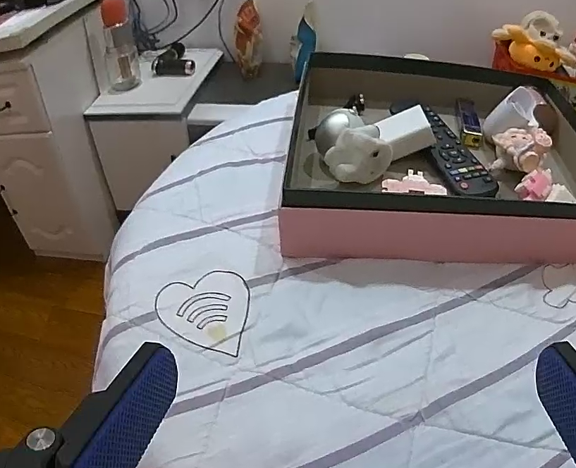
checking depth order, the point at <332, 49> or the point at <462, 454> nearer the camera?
the point at <462, 454>
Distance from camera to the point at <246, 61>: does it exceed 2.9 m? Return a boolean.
false
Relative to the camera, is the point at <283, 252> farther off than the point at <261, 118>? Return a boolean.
false
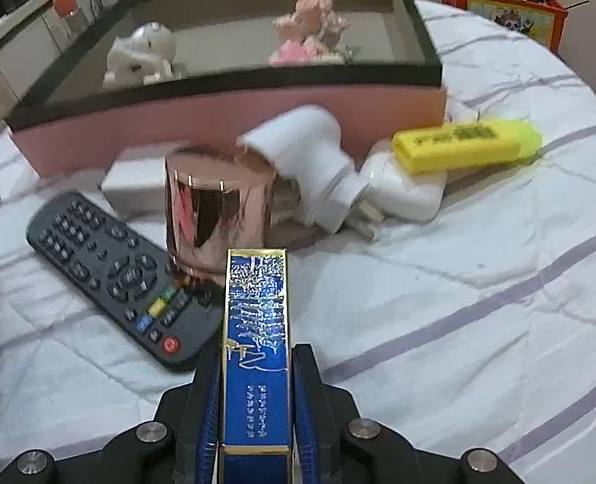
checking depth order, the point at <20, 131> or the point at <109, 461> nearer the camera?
the point at <109, 461>
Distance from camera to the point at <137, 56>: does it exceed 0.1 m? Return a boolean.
true
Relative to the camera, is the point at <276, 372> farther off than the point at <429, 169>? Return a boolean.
false
